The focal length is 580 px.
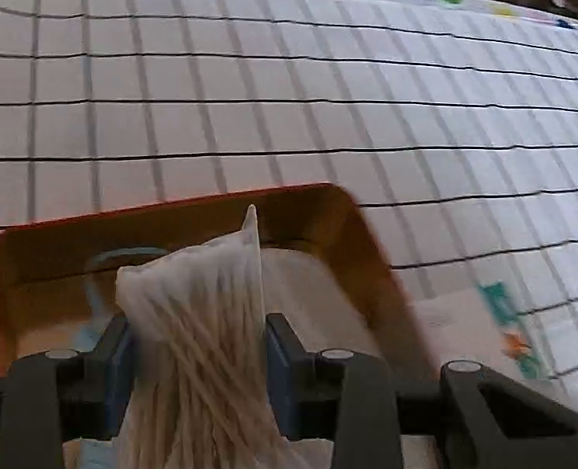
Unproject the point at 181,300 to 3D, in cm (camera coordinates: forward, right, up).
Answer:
(15.2, -2.8, -1.8)

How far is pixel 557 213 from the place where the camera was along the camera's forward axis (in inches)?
17.14

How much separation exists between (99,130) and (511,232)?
297 millimetres

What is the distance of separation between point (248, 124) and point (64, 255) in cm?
17.4

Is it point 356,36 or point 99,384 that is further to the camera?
point 356,36

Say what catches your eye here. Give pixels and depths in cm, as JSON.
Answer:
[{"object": "checked table cloth", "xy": [281, 106], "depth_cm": 41.0}]

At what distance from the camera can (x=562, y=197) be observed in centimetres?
45.0

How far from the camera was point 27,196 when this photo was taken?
311 mm

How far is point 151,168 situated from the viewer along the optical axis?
1.147 ft

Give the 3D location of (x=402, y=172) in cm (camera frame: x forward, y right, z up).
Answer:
(40.8, 8.1, 4.3)

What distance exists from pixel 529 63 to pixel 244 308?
0.519 meters

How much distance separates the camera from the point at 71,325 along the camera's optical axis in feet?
0.909

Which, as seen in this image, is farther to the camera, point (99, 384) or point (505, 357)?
point (505, 357)

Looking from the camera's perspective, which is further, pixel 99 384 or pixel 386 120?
pixel 386 120

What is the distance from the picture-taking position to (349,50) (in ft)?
1.551

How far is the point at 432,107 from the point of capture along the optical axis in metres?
0.462

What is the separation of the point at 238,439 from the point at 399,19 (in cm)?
47.6

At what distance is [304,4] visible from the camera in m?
0.495
